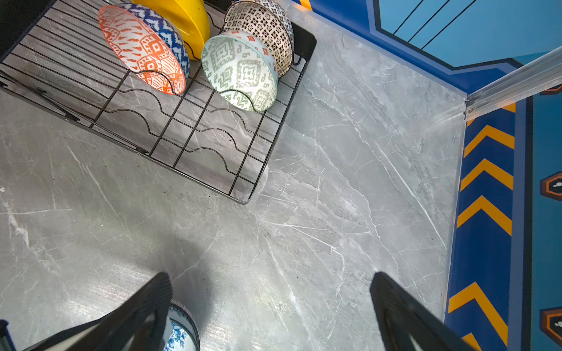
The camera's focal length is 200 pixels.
To align with the gripper, the yellow bowl at column 184, row 12 must be shifted in the image frame to the right.
The way the yellow bowl at column 184, row 12 must go, vertically in the frame, to land at the dish rack at column 211, row 142 is down.
The dish rack at column 211, row 142 is, relative to the gripper in this image, on the left.
